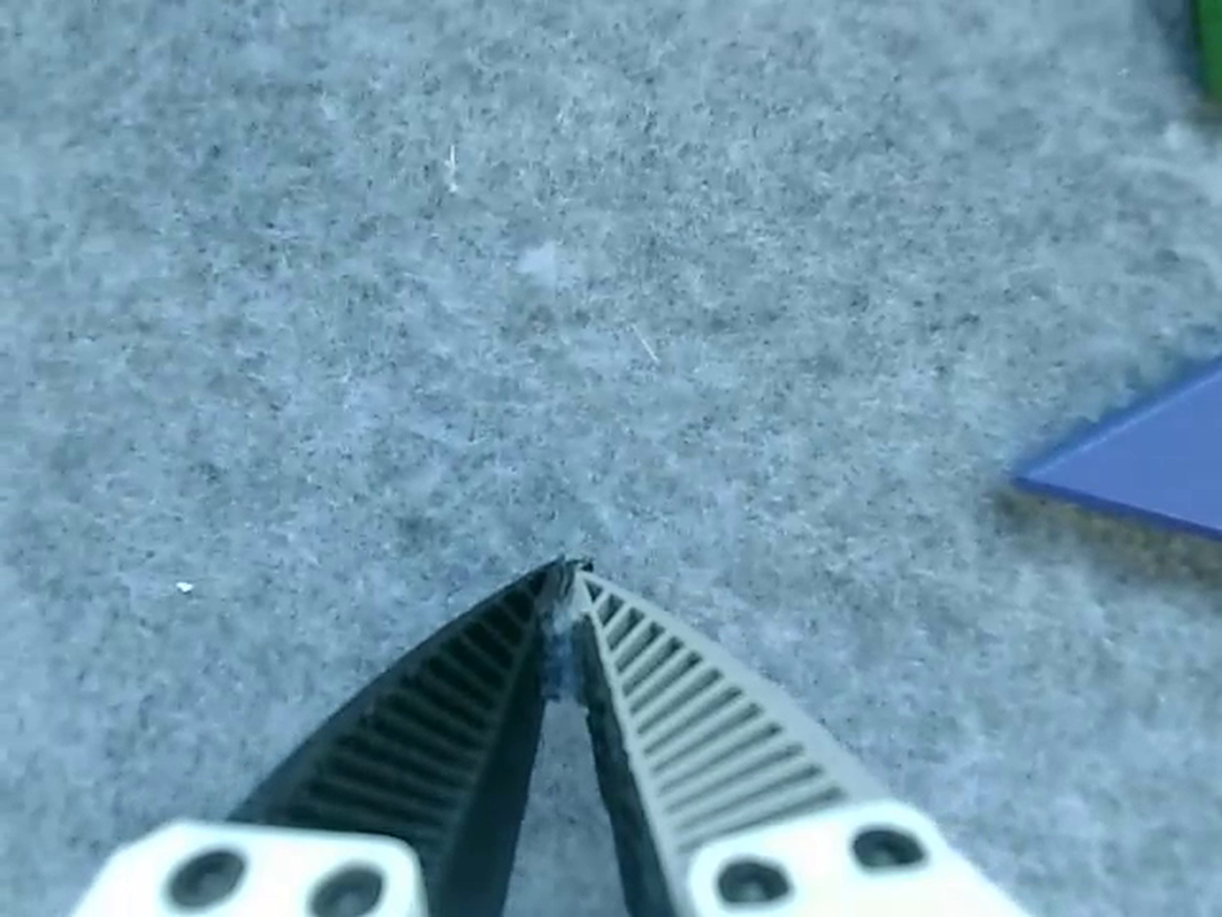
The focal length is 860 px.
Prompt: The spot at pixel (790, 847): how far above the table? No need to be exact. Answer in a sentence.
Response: Measured up from the table, the spot at pixel (790, 847) is at 5 cm.

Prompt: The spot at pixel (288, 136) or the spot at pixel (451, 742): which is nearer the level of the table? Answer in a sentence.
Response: Of the spot at pixel (288, 136) and the spot at pixel (451, 742), the spot at pixel (288, 136) is lower.

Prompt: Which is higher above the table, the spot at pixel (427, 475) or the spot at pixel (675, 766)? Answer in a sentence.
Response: The one that's higher is the spot at pixel (675, 766).

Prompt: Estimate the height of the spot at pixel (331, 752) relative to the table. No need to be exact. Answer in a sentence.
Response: Measured up from the table, the spot at pixel (331, 752) is at 5 cm.

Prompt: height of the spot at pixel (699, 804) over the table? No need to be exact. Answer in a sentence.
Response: Measured up from the table, the spot at pixel (699, 804) is at 5 cm.

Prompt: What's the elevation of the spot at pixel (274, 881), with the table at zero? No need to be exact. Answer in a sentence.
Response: Measured up from the table, the spot at pixel (274, 881) is at 6 cm.

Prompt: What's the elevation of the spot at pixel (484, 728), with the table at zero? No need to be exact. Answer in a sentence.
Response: Measured up from the table, the spot at pixel (484, 728) is at 3 cm.

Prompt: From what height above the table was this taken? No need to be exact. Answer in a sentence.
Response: The camera is 13 cm above the table.

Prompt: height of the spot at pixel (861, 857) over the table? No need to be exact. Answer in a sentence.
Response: Relative to the table, the height of the spot at pixel (861, 857) is 5 cm.

